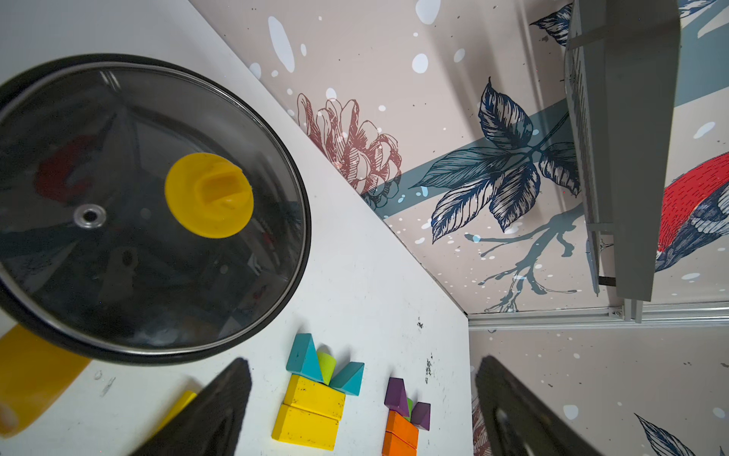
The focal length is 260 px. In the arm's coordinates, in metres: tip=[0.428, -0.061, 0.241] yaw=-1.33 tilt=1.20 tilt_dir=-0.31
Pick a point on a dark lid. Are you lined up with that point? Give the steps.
Dark lid: pixel (117, 284)
Going straight down, the gripper lands at: (149, 360)
Offset right in the image ≈ -0.059 m
Offset up in the image ≈ 0.032 m
Image right, in the arm's axes = (cos(yaw), sin(yaw)) = (cos(-1.33), sin(-1.33)) = (0.238, -0.971)
Image up, in the arm's axes = (-sin(yaw), cos(yaw)) = (0.971, 0.238)
Move = offset right × image right + offset up × image up = -0.059 × (0.238, -0.971) + 0.032 × (0.971, 0.238) = (0.017, 0.065) m
Goal = tip + move = (0.428, -0.061) + (0.017, 0.065) = (0.445, 0.004) m
Distance to move = √(0.017² + 0.065²) = 0.067 m
Lined up (within 0.02 m)? 0.067 ≥ 0.02, so no
